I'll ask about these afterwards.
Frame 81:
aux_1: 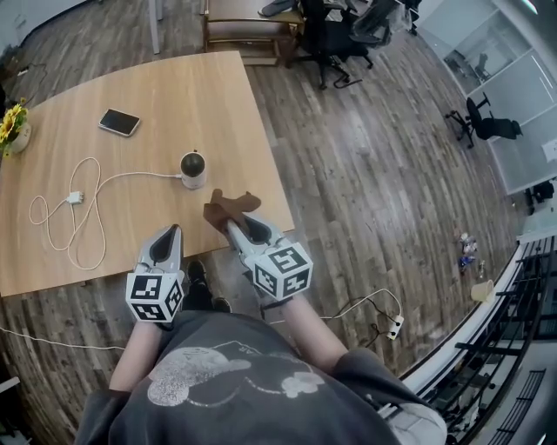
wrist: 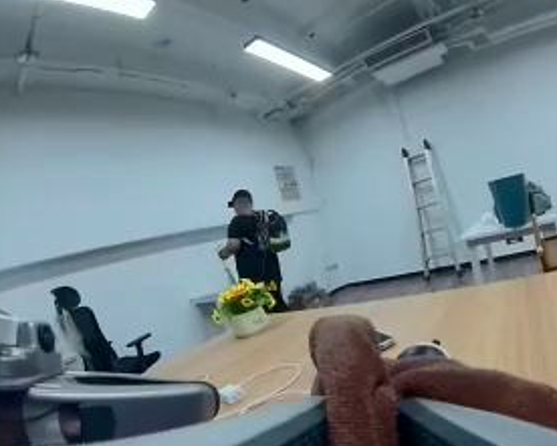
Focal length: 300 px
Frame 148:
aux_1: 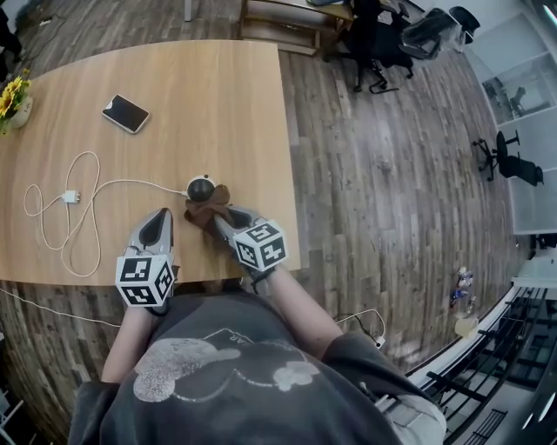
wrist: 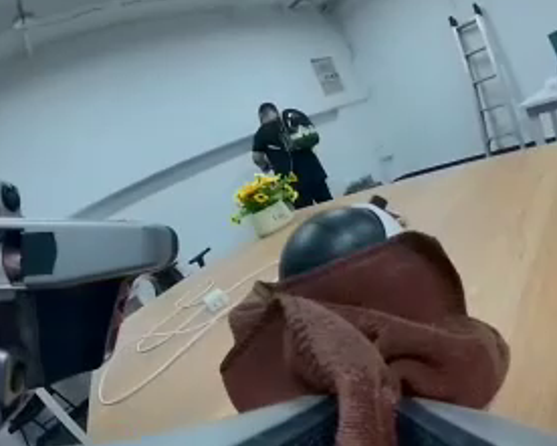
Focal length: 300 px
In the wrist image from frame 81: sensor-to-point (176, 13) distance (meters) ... 2.55
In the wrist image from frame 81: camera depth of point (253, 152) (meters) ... 4.40
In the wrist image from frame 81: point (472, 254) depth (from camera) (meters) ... 1.57
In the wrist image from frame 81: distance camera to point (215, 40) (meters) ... 3.18
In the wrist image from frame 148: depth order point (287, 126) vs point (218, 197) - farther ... point (218, 197)
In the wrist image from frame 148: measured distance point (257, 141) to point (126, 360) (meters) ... 2.66
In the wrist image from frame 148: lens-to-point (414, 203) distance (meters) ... 0.50
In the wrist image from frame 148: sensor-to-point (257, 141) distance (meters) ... 2.96
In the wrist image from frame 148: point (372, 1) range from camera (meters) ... 3.74
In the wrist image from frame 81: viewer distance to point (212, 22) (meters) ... 2.75
